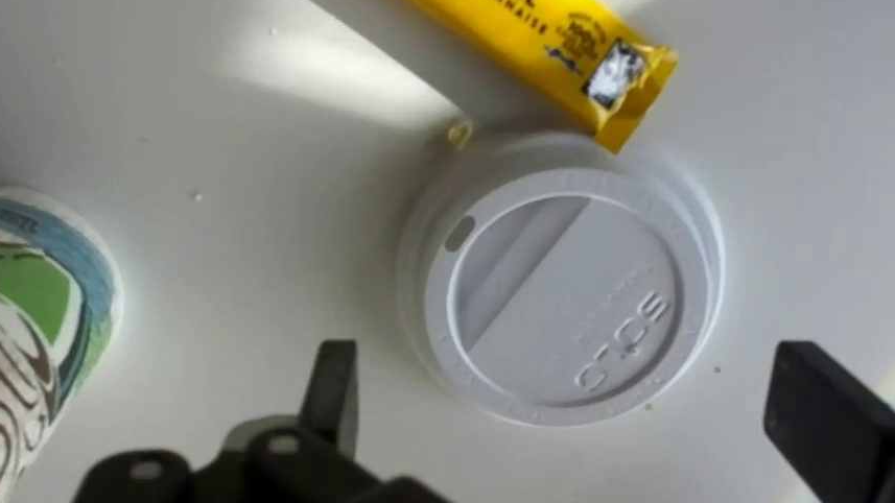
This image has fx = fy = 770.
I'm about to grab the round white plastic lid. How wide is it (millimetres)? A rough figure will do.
around 89mm
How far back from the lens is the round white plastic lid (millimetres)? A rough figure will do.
around 210mm
